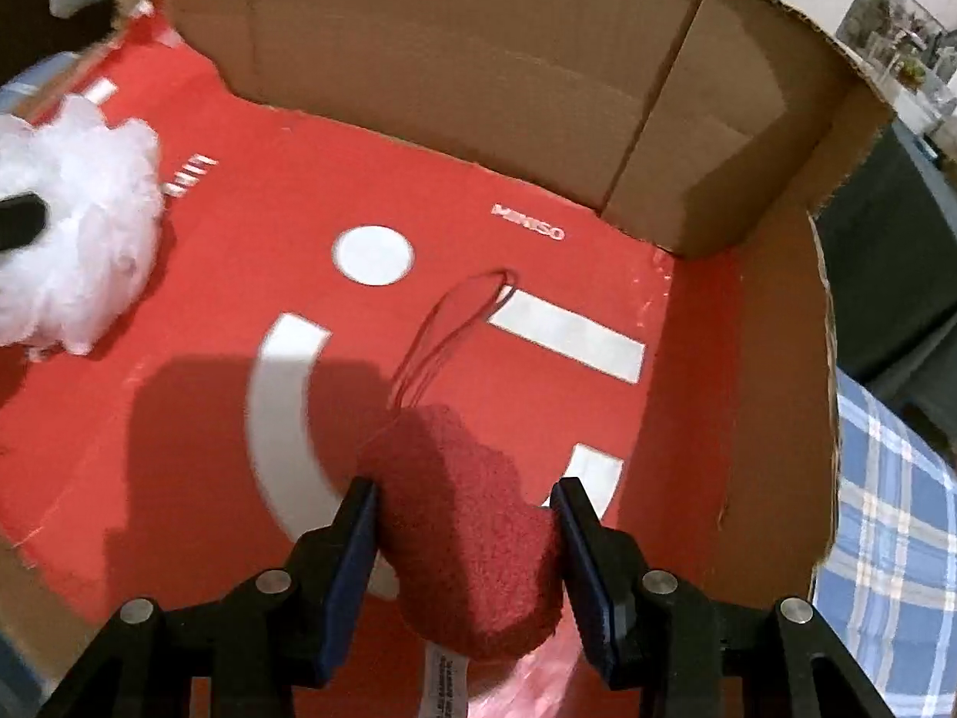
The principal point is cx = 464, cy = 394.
- Estimate the offset from the camera to the red sponge in centimetres, expressed along x right, y up, z forward.
= (0.2, -3.9, 9.6)
